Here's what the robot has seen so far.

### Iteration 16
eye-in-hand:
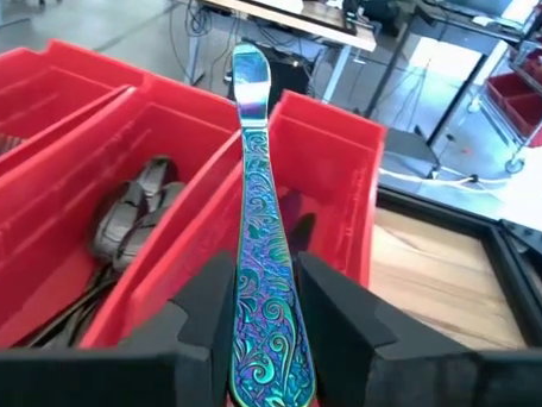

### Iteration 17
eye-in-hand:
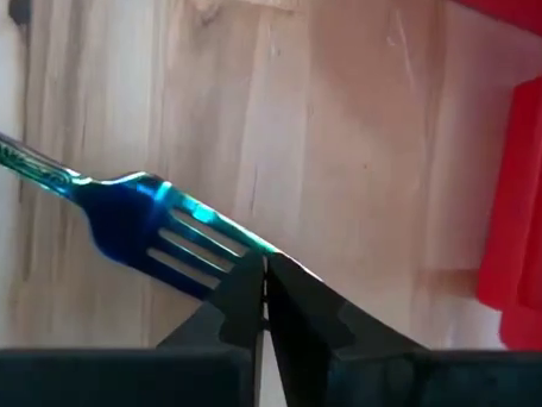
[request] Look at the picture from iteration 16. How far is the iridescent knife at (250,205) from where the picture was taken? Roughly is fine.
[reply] The iridescent knife at (250,205) has a depth from the camera of 0.13 metres.
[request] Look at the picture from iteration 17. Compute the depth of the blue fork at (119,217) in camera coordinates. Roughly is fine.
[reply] The camera is separated from the blue fork at (119,217) by 0.10 metres.
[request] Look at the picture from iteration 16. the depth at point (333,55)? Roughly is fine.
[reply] Point (333,55) lies at roughly 2.55 metres from the camera.
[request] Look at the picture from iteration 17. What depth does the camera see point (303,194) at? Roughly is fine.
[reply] The depth of point (303,194) is 0.12 metres.
